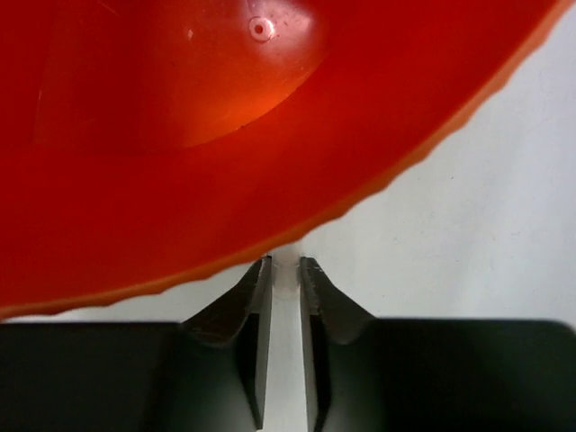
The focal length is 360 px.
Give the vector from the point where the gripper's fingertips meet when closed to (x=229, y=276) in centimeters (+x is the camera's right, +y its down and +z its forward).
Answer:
(-2.4, 0.6, 0.3)

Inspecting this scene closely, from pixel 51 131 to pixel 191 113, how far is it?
45mm

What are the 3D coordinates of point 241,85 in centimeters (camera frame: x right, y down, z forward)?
(-1.5, -4.3, 11.9)

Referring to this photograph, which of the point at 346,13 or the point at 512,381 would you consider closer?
the point at 512,381

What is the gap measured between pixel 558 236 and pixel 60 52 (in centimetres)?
22.6

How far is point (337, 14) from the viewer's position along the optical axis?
11.4 centimetres

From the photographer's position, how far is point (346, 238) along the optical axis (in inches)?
6.10

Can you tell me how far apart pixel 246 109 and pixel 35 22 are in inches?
2.53

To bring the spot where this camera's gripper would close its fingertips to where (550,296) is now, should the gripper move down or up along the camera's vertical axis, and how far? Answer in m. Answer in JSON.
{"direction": "down", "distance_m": 0.025}

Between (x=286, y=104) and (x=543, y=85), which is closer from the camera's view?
(x=286, y=104)

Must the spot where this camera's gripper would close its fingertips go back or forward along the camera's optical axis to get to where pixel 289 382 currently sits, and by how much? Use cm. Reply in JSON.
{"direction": "forward", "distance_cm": 3.2}

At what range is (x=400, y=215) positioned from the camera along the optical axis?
0.15 metres

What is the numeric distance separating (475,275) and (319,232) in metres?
0.09

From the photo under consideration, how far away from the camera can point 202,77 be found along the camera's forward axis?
11.6cm

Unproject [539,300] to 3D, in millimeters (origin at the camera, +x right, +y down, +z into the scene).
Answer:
(141, 47, 193)

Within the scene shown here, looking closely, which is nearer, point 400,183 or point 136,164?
point 136,164

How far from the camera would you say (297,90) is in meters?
0.12

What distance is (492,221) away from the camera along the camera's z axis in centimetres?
16.7

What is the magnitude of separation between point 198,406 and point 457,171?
0.14m

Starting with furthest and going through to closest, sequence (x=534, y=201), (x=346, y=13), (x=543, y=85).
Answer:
(x=534, y=201), (x=543, y=85), (x=346, y=13)

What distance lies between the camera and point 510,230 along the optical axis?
171mm

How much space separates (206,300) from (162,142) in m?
0.07

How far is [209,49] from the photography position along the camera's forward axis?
0.11 meters

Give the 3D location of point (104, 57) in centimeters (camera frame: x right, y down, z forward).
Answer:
(-5.5, -4.8, 10.8)

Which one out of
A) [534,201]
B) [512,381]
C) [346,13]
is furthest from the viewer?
[534,201]

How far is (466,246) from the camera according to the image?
16.9 centimetres

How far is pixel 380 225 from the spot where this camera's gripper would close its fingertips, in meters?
0.04
